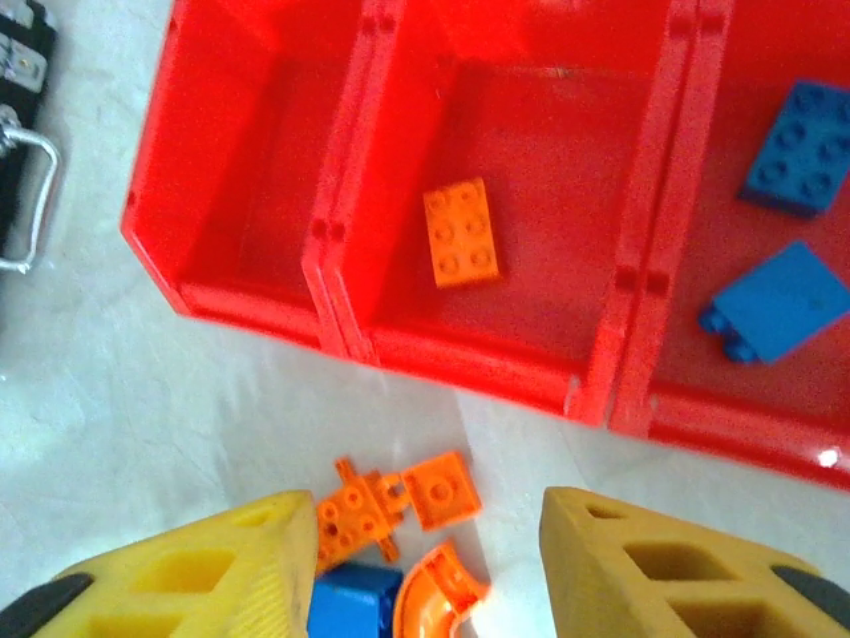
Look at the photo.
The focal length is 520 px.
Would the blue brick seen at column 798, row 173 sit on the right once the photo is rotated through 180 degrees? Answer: no
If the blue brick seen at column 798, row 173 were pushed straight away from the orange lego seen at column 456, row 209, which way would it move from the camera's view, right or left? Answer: right
